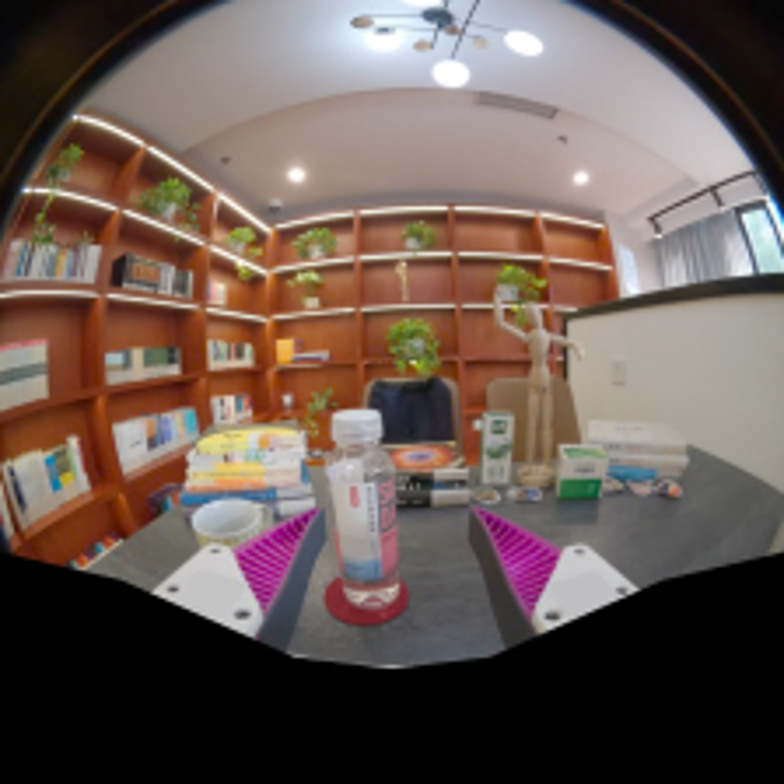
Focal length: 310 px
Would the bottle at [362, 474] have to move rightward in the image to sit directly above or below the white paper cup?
no
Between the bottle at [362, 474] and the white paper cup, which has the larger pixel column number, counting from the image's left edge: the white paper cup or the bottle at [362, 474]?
the bottle
